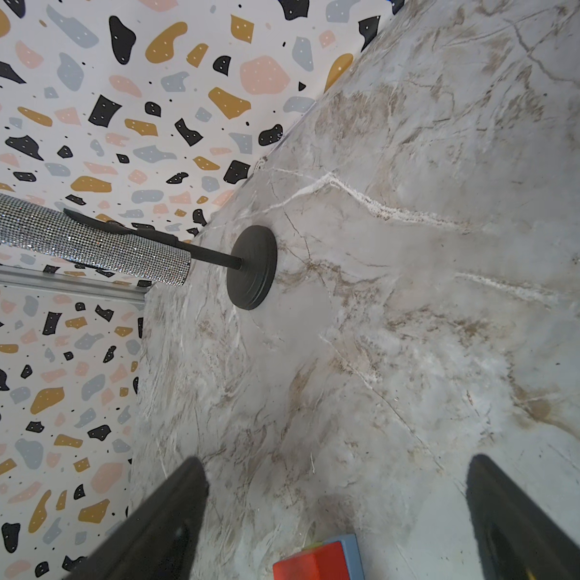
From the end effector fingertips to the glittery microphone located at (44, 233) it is 33.0 centimetres.
